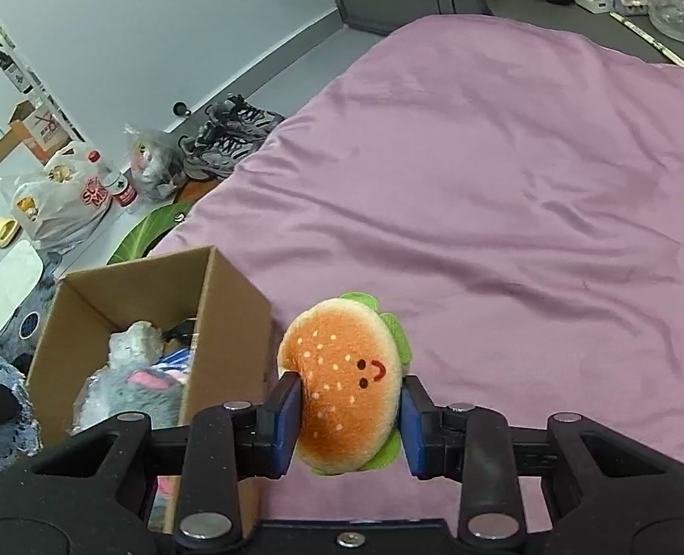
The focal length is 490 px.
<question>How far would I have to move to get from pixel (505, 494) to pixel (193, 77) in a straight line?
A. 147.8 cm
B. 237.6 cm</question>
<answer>A. 147.8 cm</answer>
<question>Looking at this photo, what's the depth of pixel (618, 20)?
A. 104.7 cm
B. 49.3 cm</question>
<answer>B. 49.3 cm</answer>
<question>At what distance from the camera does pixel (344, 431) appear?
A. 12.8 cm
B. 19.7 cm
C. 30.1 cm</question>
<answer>A. 12.8 cm</answer>
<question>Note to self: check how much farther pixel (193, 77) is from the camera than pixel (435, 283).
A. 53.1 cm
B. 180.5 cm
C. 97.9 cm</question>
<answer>C. 97.9 cm</answer>
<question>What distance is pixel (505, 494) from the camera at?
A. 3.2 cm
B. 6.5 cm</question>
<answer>B. 6.5 cm</answer>
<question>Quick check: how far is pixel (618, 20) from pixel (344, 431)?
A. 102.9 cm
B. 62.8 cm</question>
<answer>B. 62.8 cm</answer>
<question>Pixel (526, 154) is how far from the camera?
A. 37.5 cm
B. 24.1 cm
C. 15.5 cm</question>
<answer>A. 37.5 cm</answer>
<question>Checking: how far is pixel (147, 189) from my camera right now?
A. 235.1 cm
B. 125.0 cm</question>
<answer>B. 125.0 cm</answer>
